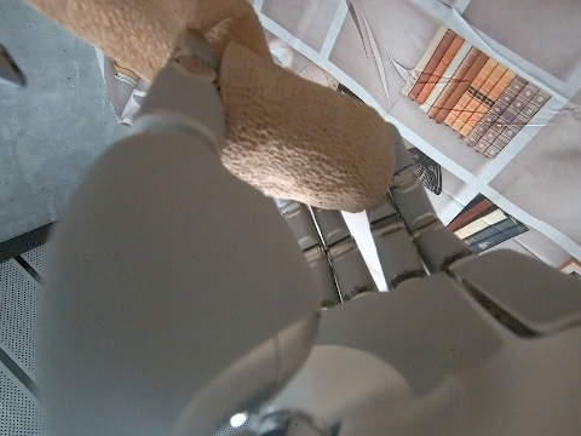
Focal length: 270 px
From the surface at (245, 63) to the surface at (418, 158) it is 0.45 metres.
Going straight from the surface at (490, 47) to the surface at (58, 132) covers 1.34 metres.
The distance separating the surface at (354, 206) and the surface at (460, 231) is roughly 0.46 metres.
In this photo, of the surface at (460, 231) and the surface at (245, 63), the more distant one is the surface at (460, 231).
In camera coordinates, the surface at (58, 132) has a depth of 1.10 metres.
